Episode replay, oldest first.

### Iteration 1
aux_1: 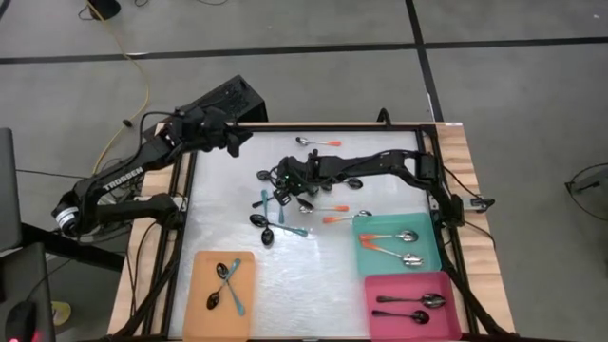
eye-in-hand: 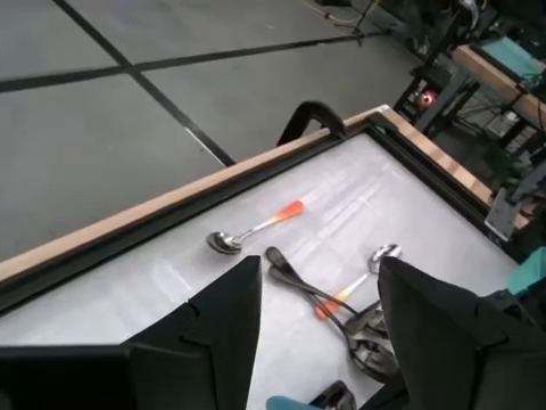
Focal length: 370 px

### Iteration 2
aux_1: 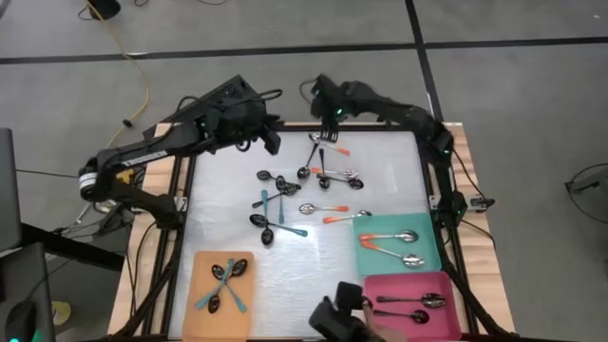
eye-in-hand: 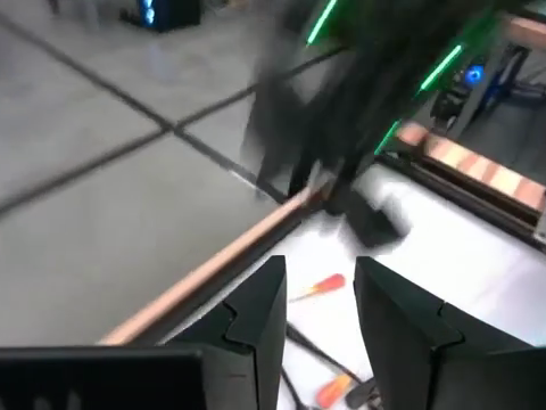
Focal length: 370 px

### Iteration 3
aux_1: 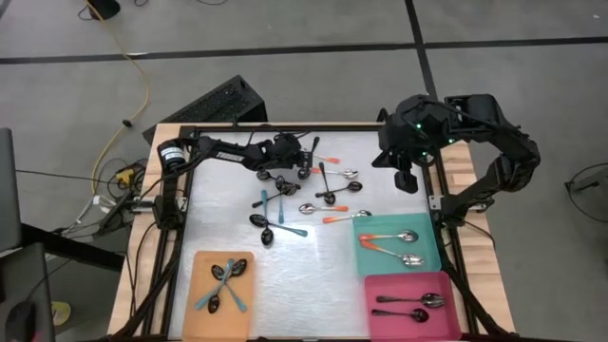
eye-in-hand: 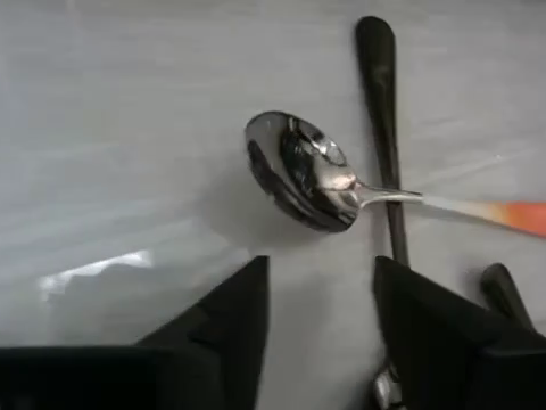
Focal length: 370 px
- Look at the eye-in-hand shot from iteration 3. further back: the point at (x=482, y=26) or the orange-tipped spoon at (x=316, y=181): point at (x=482, y=26)
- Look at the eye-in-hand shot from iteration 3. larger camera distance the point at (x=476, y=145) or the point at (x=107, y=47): point at (x=476, y=145)
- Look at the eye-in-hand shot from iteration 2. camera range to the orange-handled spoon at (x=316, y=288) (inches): 18.3
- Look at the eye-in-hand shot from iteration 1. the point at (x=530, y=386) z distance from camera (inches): 1.9
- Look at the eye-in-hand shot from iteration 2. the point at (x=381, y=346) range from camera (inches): 3.2
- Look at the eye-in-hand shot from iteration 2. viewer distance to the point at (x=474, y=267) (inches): 20.3
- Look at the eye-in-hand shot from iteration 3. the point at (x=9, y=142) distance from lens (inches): 3.8
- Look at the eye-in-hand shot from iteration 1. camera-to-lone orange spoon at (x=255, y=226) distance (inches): 17.5
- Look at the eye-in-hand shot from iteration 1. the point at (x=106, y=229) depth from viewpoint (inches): 13.8
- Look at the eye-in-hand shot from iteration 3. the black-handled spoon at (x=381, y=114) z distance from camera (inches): 5.6
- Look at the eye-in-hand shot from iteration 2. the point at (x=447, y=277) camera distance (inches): 19.6
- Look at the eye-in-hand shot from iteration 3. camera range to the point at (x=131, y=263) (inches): 3.9
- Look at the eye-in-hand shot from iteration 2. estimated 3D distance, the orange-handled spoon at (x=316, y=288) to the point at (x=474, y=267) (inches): 9.5
